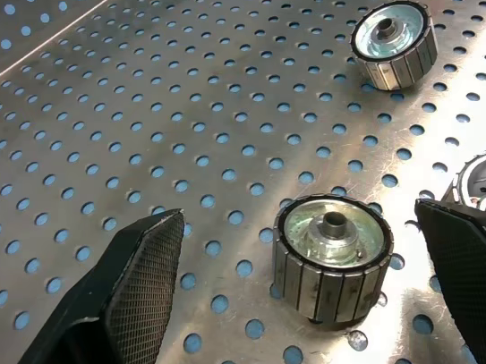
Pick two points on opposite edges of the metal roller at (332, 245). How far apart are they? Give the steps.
Physical span ~ 4.3 cm
Edges: (332, 195), (332, 322)
Apparent span = 322 - 195 = 127 px
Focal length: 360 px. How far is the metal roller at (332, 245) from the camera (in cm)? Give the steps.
Distance from the camera = focal length * physical span / apparent span = 360 * 4.3 / 127 = 12.2 cm
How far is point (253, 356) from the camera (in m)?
0.122
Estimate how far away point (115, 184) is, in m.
0.179
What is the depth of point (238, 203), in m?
0.160
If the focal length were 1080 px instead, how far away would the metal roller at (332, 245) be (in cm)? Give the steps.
Distance from the camera = focal length * physical span / apparent span = 1080 * 4.3 / 127 = 36.6 cm
